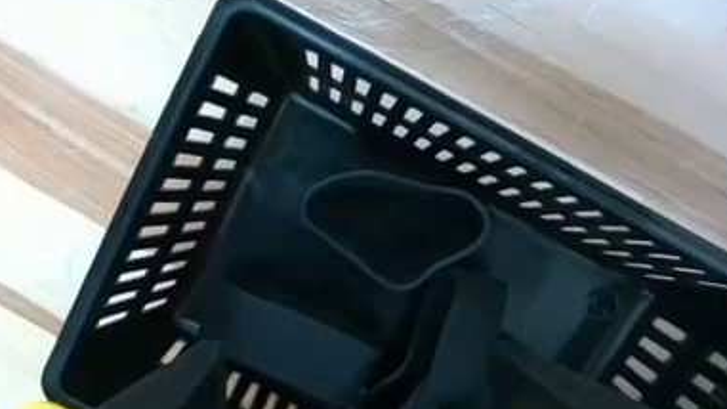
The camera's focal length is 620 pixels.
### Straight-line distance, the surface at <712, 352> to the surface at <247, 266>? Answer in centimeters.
They're about 13.2 cm apart.

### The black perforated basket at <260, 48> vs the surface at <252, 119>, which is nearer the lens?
The black perforated basket at <260, 48> is closer.

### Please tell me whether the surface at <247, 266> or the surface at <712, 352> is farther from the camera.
The surface at <247, 266>, by depth.

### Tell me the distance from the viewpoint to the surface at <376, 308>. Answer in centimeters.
It's 19.6 cm away.

